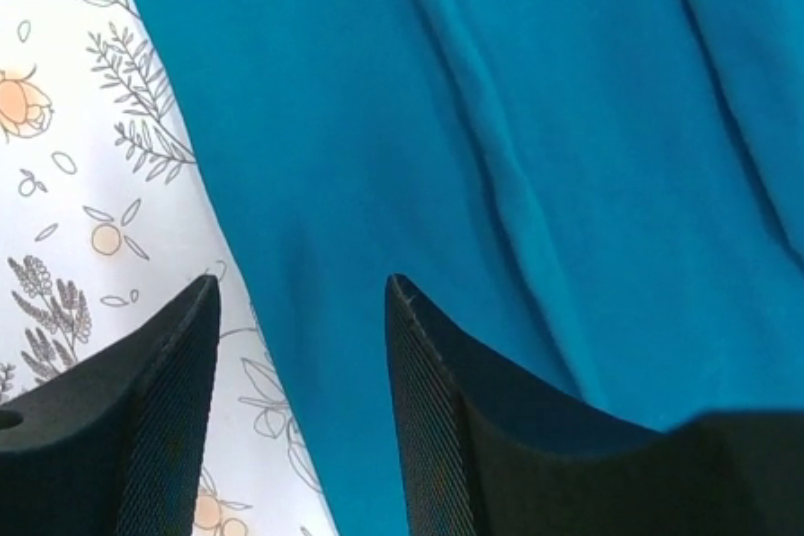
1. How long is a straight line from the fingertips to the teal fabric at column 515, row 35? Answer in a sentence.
The separation between the fingertips and the teal fabric measures 9.4 cm.
